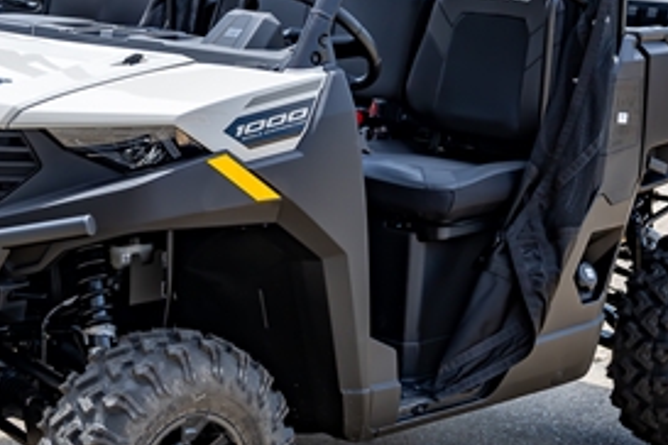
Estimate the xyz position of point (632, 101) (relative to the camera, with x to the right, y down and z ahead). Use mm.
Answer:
(905, -369, 5963)

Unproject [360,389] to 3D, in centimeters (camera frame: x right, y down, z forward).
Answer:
(7, 45, 526)

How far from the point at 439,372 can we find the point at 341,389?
548mm

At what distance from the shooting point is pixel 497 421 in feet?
22.5

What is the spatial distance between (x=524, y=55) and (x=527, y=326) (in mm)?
819

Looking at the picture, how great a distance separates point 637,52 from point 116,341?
2034 millimetres

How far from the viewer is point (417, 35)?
20.5 feet

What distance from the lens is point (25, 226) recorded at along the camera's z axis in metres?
4.60

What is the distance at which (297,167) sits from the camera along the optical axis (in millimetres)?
4900

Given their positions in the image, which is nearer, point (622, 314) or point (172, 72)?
point (172, 72)

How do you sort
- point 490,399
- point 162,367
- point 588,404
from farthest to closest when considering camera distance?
point 588,404
point 490,399
point 162,367

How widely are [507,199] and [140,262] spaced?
1.30m

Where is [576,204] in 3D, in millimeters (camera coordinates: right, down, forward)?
(716, -55, 5816)

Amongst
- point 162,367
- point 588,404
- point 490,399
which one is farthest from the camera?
point 588,404

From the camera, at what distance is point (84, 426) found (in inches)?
183

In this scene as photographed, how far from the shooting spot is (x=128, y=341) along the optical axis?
4.78 m

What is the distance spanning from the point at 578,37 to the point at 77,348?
186 centimetres

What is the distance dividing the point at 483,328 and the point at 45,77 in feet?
5.25

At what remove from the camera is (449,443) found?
21.6 ft

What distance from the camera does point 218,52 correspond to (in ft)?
16.7

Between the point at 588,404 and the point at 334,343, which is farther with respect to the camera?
the point at 588,404

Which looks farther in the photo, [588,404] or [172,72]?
[588,404]

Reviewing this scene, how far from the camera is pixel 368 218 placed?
5.67m
